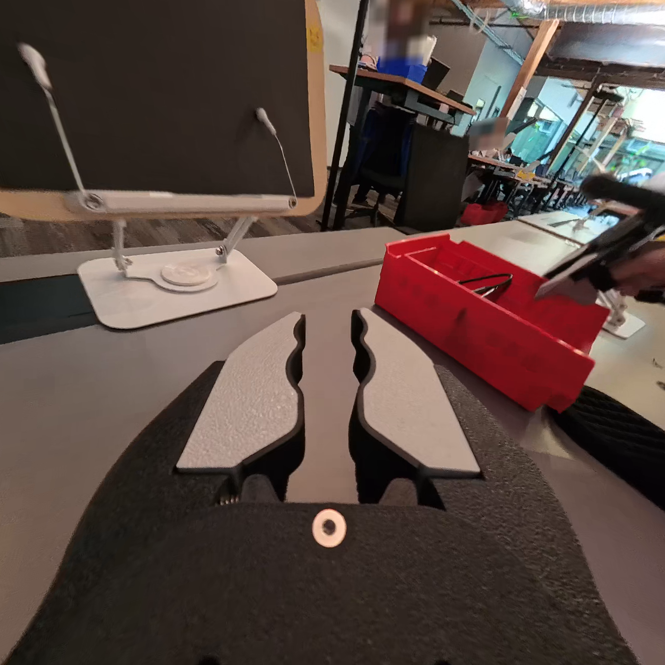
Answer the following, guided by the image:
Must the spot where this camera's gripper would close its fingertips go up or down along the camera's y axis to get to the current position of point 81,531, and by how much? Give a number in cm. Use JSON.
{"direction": "down", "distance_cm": 4.5}

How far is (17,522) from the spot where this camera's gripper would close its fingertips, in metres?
0.232

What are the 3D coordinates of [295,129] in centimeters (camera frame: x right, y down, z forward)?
(-4.4, -24.0, 33.0)

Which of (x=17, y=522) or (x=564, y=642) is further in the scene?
(x=17, y=522)

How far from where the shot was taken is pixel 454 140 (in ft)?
4.422

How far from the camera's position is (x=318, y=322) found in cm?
40.0

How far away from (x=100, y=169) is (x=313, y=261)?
0.357 meters

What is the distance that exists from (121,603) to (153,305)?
1.192 feet

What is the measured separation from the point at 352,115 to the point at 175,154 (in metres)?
2.883

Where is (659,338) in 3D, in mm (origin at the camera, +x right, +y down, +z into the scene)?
(860, 15, 732)

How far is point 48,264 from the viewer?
0.363m

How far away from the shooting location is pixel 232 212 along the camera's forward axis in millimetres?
304

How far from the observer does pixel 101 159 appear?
22.1 cm

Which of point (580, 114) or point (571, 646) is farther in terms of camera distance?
point (580, 114)

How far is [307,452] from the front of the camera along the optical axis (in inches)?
9.76

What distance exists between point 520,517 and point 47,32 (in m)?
0.360

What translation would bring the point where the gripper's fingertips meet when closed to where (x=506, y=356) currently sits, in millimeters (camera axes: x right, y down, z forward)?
(213, 38, 195)

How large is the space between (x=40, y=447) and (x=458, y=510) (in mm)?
286

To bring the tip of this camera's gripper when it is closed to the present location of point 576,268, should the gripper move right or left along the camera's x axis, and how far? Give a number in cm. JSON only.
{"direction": "right", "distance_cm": 34.3}

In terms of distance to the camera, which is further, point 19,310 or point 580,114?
point 580,114

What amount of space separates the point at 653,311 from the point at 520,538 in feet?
4.271

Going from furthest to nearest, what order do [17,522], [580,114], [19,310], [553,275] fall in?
[580,114] → [553,275] → [19,310] → [17,522]

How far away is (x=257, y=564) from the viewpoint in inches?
1.76

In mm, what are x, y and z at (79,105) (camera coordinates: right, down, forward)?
(-188, -169, 207)

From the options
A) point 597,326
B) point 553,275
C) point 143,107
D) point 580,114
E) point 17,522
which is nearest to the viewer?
point 17,522

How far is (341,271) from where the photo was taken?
56.1 cm

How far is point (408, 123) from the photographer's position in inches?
108.44
